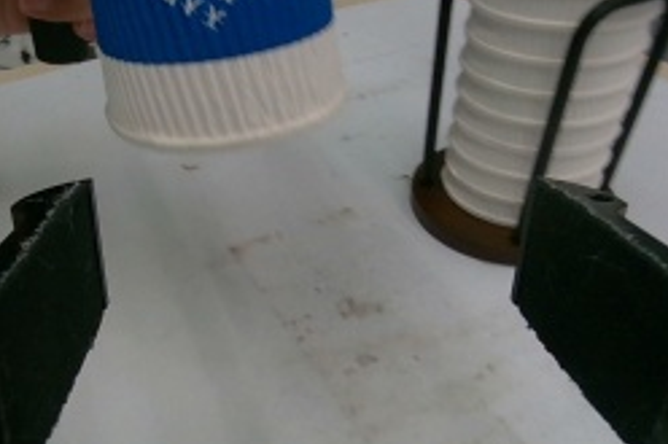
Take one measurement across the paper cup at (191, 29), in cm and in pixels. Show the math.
Actual size ≈ 6.1 cm
Edges: (101, 43), (330, 10)
Apparent size = sqrt((330 - 101)^2 + (43 - 10)^2) = 231 px
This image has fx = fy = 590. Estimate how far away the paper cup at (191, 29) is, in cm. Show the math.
Distance from the camera = focal length * actual size / apparent size = 590 * 6.1 / 231 = 15.6 cm
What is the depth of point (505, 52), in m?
0.249
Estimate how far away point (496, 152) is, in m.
0.277
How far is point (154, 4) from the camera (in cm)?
14.0
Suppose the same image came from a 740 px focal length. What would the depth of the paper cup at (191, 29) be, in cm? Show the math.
Distance from the camera = focal length * actual size / apparent size = 740 * 6.1 / 231 = 19.5 cm
